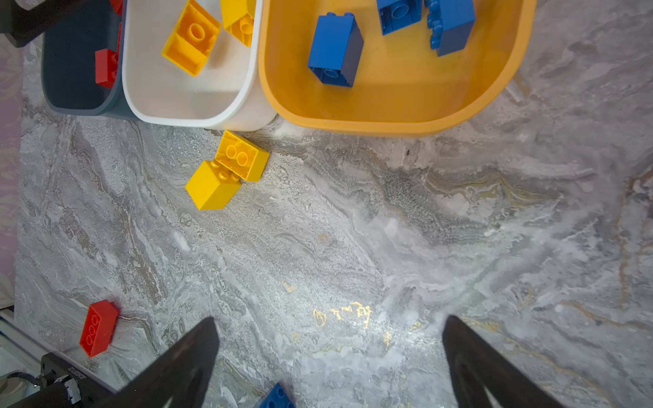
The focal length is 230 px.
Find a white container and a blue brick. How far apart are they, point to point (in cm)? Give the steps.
White container: at (218, 99), depth ~ 26.5 cm
Blue brick: at (336, 48), depth ~ 17.9 cm
Gap across the image ~ 13.3 cm
Depth gap = 26.5 - 17.9 = 8.6 cm
Total distance = sqrt(gap across the image**2 + depth gap**2) = sqrt(13.3**2 + 8.6**2) = 15.8 cm
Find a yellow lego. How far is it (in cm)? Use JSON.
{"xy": [191, 40], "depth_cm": 22.7}
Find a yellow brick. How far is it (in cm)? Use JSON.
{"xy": [214, 184], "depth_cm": 23.0}
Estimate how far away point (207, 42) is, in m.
0.232
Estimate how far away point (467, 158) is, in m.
0.179
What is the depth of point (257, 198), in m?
0.250
